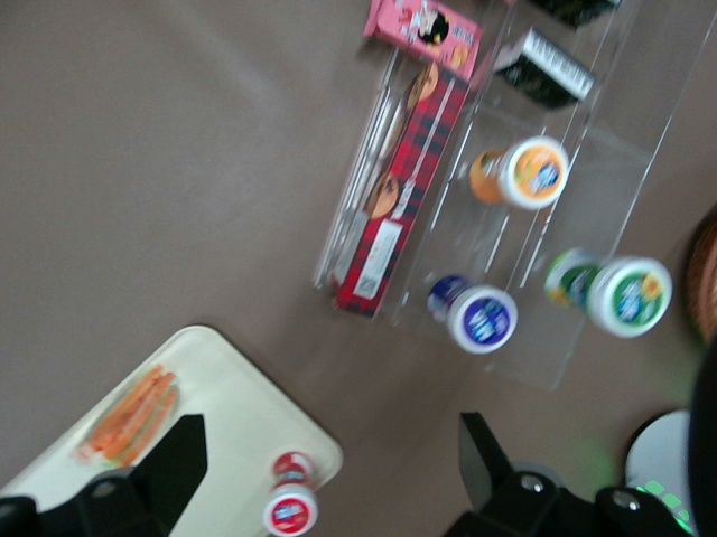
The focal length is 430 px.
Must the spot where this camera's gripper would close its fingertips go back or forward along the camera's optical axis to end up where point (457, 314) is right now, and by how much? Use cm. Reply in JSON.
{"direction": "forward", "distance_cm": 20.6}

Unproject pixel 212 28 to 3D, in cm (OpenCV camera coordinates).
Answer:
(-15.9, -25.4, 45.0)

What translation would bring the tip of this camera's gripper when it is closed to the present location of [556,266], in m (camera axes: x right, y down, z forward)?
(0.179, -0.055, 0.223)

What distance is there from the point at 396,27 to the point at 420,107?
0.10 metres

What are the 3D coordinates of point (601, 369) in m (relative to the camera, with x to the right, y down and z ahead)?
(0.328, 0.139, 0.591)

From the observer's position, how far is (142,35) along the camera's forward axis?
442 millimetres

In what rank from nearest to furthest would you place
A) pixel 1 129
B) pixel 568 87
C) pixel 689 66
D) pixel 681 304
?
pixel 568 87 < pixel 1 129 < pixel 689 66 < pixel 681 304

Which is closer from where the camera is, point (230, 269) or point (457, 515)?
point (230, 269)

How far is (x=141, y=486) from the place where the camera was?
0.10 metres

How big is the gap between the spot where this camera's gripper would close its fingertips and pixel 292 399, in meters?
0.40

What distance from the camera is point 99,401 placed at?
49.9 cm

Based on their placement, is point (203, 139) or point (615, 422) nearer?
point (203, 139)

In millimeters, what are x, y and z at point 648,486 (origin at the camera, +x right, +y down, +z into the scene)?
(404, 309, 607)

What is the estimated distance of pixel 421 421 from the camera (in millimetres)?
565

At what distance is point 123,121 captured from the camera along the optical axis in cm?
45.3

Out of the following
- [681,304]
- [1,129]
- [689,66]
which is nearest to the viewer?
[1,129]

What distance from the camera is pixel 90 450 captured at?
19.84 inches

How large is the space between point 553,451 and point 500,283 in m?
0.27

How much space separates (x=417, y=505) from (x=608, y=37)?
0.65 m

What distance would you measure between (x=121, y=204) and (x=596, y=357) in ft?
2.05

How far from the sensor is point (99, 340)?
0.49 metres

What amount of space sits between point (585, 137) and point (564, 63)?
19.7 cm

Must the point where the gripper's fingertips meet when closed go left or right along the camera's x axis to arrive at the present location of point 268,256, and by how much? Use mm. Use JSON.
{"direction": "left", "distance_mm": 100}

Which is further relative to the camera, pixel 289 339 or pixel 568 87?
pixel 289 339

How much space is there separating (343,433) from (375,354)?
0.11m

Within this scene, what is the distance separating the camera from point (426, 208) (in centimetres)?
50.1

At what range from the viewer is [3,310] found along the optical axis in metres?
0.47
